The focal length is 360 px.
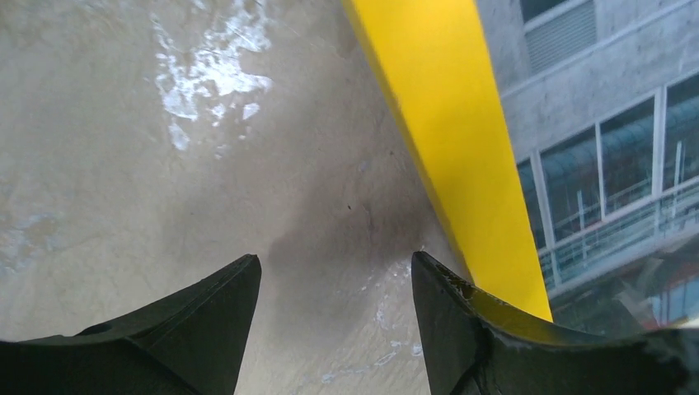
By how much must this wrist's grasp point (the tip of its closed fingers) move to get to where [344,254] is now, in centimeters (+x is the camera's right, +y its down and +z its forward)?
(0.3, 0.0, 1.7)

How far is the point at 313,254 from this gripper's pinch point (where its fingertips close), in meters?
0.020

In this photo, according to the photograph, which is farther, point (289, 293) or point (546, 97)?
point (289, 293)

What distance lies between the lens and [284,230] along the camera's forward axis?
16.1cm

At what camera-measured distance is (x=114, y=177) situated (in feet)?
0.502

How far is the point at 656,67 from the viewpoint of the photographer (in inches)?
5.74

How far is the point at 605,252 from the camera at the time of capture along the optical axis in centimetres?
16.9

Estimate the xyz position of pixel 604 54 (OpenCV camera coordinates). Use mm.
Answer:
(103, -60, 144)

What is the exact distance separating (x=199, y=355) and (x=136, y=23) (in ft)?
0.419

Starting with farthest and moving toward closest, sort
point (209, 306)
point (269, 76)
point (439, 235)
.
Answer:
1. point (439, 235)
2. point (269, 76)
3. point (209, 306)

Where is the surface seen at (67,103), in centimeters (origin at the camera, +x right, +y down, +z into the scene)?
(-11.9, -4.0, 14.4)

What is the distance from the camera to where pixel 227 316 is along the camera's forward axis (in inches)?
4.26

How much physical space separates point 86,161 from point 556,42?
20.3cm

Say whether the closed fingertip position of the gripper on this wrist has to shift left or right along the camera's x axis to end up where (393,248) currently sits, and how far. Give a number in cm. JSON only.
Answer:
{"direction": "right", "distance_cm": 2.6}

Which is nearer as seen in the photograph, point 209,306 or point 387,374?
point 209,306

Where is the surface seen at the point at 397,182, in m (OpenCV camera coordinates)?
(0.019, -0.008, 0.157)

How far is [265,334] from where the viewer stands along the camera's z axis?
17.6 cm

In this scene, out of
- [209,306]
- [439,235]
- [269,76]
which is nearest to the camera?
[209,306]

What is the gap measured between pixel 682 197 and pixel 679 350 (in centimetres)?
17.8

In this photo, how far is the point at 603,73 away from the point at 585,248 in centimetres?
7.9

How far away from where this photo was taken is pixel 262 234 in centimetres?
16.2

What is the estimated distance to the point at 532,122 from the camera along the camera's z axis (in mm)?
151

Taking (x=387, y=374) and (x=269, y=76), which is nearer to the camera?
(x=269, y=76)

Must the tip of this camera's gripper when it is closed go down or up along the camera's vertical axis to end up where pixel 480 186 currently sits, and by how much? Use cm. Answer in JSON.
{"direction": "up", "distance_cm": 3.0}

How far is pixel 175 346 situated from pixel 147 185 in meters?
0.101

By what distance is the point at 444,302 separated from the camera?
9.8 centimetres

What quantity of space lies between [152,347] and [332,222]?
99 mm
